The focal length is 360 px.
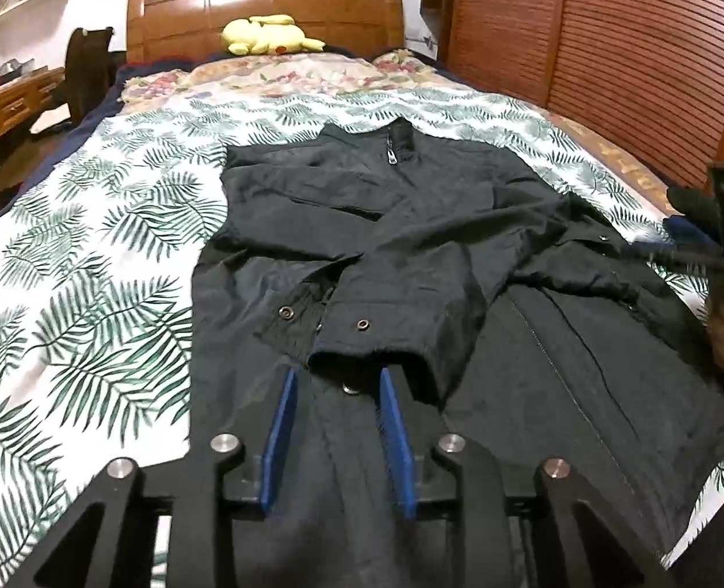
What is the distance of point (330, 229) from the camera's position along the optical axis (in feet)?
1.12

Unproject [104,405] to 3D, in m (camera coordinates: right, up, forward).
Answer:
(-0.182, -0.081, 0.194)

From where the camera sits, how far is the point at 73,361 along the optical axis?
22.0 cm

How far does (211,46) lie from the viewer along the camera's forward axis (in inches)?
50.10

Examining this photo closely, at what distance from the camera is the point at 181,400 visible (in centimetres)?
20.7

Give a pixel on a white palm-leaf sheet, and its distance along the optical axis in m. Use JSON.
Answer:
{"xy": [74, 294], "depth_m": 0.252}

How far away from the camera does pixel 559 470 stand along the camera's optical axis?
66 mm

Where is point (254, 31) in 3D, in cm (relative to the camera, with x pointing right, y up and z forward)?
(-45.7, 115.2, 119.1)

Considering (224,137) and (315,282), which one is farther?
(224,137)

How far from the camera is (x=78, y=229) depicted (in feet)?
1.15

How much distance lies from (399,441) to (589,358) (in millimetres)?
236

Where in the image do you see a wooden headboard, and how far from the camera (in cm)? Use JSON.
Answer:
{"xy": [264, 6], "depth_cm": 126.1}

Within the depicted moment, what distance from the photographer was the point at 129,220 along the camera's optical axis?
1.073 ft

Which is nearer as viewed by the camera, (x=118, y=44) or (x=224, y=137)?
(x=224, y=137)

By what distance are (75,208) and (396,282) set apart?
47.2cm

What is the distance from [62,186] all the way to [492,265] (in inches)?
25.71

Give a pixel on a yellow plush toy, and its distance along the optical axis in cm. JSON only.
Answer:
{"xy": [267, 35], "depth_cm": 122.1}

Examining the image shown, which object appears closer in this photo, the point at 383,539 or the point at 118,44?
the point at 383,539

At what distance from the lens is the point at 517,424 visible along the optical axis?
0.634ft

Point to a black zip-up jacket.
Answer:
(402, 225)

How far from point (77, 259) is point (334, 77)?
45.82 inches

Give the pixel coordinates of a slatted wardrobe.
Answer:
(604,18)
